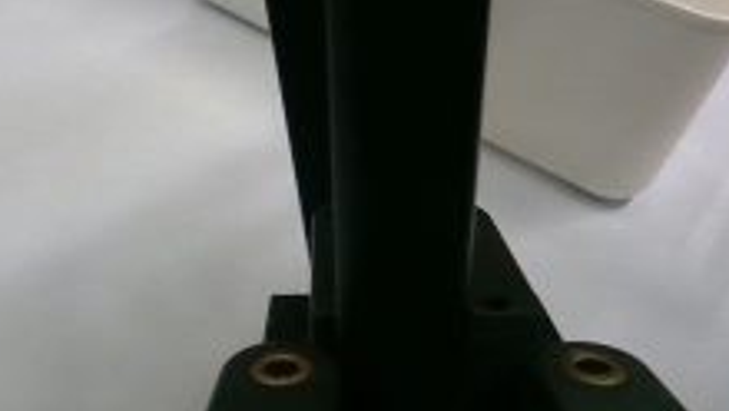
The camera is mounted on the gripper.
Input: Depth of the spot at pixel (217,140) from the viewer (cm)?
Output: 31.8 centimeters
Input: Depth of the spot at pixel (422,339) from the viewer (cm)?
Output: 7.1 centimeters
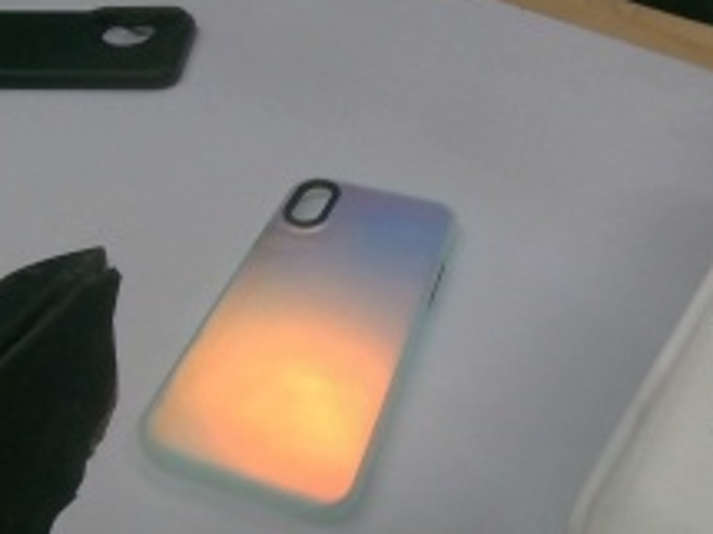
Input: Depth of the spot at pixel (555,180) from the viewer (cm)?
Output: 33.4 centimeters
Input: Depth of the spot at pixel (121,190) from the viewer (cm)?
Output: 32.7 centimeters
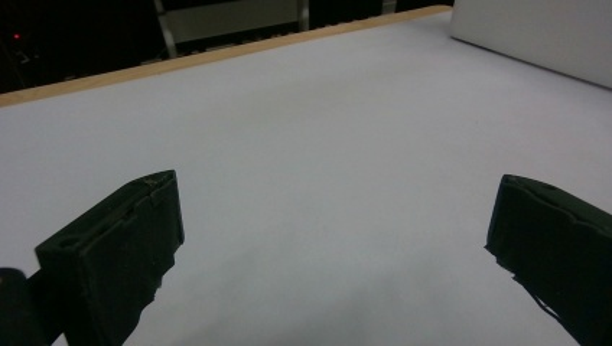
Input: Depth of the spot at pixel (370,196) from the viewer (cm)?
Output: 21.3 centimeters
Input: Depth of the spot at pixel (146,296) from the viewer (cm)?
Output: 7.1 centimeters
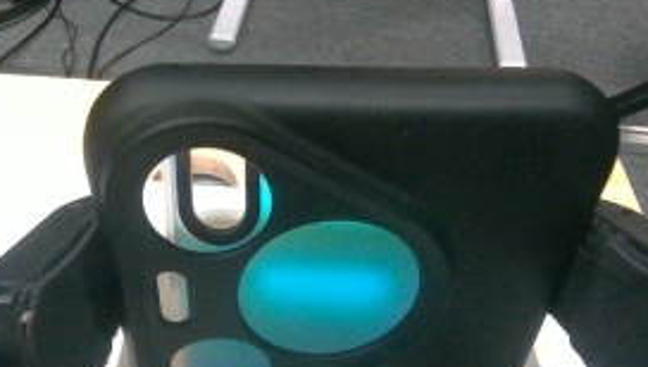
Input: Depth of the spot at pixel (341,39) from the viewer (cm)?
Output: 143.5 centimeters
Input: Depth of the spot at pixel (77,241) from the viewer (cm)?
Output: 7.6 centimeters
